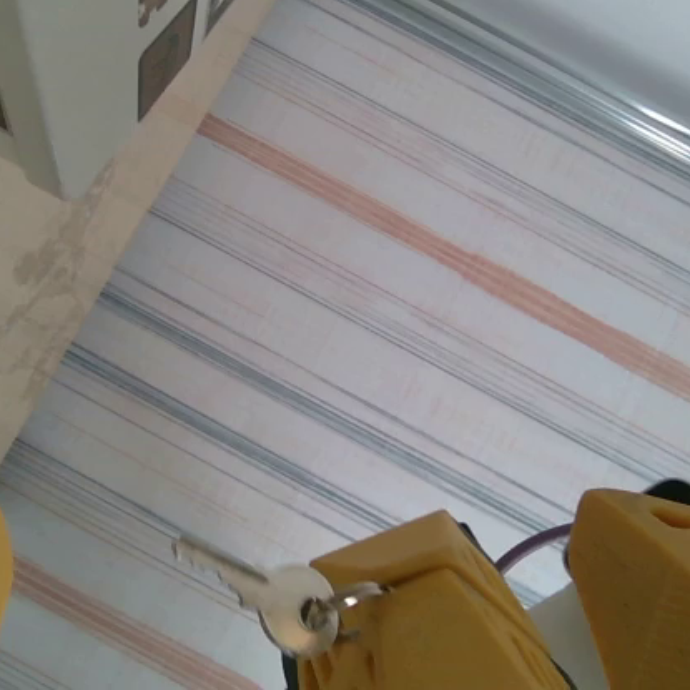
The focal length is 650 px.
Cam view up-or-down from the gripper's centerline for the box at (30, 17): up
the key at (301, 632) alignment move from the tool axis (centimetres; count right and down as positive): [+0, +5]
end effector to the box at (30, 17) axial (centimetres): 9
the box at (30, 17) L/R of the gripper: left
